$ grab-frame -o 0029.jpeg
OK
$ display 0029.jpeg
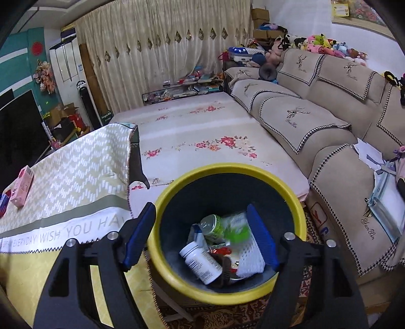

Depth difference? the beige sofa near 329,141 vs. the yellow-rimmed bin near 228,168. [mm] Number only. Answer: 360
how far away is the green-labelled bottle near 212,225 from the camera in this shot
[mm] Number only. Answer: 306
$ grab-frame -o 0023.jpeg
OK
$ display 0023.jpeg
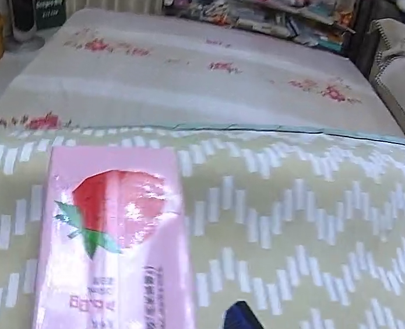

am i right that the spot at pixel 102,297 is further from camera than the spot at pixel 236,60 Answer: No.
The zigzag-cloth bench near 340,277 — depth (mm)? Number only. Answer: 173
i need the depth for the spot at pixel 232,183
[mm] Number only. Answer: 175
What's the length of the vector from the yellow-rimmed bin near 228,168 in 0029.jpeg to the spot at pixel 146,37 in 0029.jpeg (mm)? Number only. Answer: 2745
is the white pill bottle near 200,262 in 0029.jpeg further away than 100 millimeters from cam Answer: Yes.
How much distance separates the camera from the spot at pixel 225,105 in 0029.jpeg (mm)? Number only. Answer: 1739
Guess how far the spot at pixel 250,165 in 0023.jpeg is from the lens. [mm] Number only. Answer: 183
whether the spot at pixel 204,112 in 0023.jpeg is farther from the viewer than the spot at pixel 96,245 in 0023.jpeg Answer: Yes.
